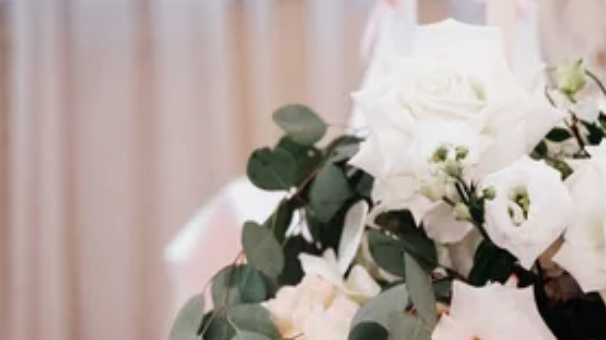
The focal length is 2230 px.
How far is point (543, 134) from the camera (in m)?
1.233
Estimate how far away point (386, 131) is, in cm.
122.6
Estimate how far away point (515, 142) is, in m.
1.215
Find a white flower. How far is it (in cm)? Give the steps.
Position in the image: (447, 114)
Opposite edges: (360, 168), (511, 70)
Span in pixels = sqrt((511 - 360)^2 + (168 - 70)^2) = 180 px
Physical span: about 9.8 cm
Depth = focal length * physical span / span in pixels = 2230 * 9.8 / 180 = 121.4 cm
